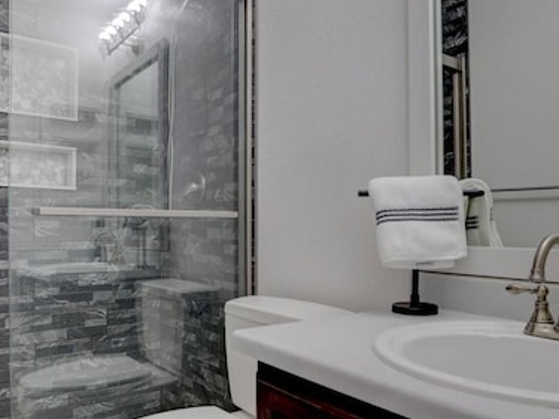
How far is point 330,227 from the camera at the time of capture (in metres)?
1.62

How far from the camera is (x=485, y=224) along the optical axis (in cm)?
122

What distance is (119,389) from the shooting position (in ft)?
5.62

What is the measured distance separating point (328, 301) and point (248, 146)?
0.72 m

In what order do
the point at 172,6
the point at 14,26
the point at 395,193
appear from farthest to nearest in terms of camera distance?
the point at 172,6
the point at 14,26
the point at 395,193

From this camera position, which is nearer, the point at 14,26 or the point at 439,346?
the point at 439,346

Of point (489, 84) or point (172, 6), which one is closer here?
point (489, 84)

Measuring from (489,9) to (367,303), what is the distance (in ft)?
2.71

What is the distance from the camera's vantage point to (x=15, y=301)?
5.01 ft

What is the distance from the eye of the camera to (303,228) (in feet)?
5.67

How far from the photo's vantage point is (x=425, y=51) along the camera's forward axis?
52.6 inches

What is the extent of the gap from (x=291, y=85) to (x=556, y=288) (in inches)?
42.8

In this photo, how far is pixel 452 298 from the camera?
1254 mm

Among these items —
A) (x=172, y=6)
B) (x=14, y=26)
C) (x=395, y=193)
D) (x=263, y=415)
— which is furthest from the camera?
(x=172, y=6)

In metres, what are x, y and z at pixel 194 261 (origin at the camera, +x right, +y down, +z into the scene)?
(-0.32, 0.20, 1.89)

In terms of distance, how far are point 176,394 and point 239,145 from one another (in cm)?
97

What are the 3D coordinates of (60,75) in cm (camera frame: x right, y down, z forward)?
(-69, -42, 159)

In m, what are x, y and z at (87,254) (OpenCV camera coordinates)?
(-0.63, 0.15, 1.64)

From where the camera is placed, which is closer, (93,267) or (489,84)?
(489,84)

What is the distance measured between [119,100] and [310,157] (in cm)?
67

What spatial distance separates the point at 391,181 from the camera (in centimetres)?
117

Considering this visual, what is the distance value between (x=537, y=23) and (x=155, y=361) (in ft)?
5.05

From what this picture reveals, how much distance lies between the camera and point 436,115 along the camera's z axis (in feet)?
4.34
